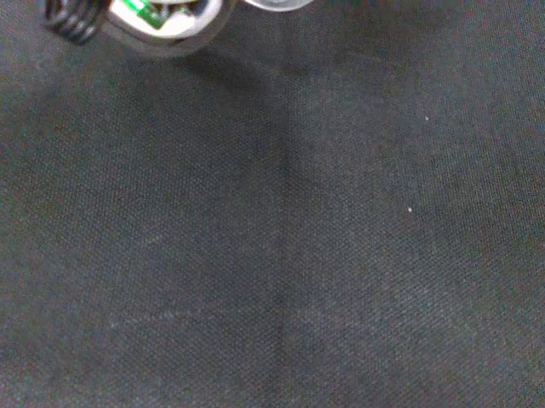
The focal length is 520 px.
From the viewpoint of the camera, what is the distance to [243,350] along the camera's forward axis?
0.353ft

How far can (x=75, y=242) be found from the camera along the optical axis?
0.112m

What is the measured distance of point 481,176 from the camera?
5.33 inches

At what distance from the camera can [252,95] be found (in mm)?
135

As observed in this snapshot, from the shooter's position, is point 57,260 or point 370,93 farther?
point 370,93

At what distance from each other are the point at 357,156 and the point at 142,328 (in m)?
0.066

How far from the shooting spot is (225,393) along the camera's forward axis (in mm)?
104

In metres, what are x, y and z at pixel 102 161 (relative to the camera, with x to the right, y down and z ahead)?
(-0.040, -0.010, 0.121)

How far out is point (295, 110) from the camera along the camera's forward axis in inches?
5.32

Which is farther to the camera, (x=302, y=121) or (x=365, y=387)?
(x=302, y=121)

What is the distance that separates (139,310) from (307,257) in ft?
0.126

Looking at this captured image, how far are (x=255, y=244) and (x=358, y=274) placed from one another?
0.96 inches

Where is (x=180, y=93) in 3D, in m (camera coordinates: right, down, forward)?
(-0.024, -0.028, 0.132)

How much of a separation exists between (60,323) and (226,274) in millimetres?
34

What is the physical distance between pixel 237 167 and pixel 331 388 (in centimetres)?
5.5

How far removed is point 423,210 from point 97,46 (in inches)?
3.62

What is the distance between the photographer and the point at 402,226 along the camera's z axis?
12.6cm

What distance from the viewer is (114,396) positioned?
100 millimetres

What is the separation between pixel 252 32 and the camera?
5.67 inches

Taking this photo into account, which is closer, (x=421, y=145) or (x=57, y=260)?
(x=57, y=260)

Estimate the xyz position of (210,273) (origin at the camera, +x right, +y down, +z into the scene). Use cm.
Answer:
(-1.4, 1.5, 11.3)
